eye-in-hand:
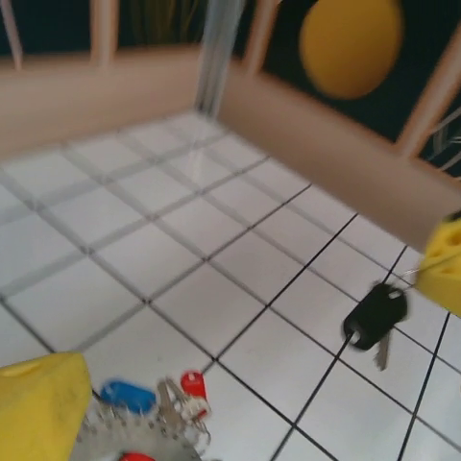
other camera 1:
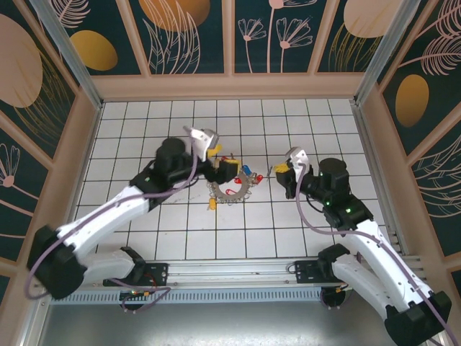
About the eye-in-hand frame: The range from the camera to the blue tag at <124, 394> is 33.6 cm.
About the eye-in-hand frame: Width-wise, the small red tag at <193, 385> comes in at 2.3 cm.
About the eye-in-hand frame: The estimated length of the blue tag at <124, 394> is 4.8 cm.
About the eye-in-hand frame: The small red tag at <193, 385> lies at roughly 36.3 cm from the camera.
